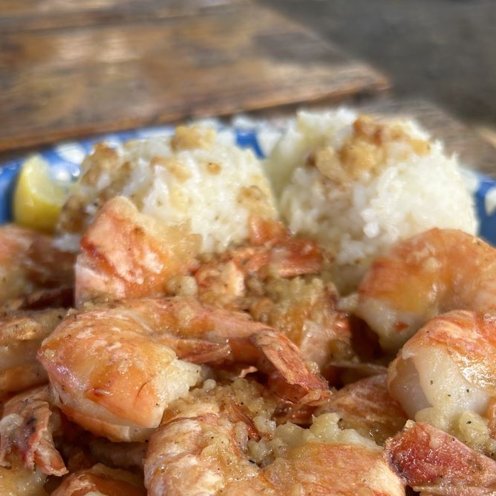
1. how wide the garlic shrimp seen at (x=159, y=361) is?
Best guess: 3.7 centimeters.
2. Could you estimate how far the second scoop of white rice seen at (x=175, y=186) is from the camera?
Looks like 37.5 centimeters.
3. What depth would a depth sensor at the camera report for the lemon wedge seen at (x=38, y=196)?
Looks like 42.5 centimeters.
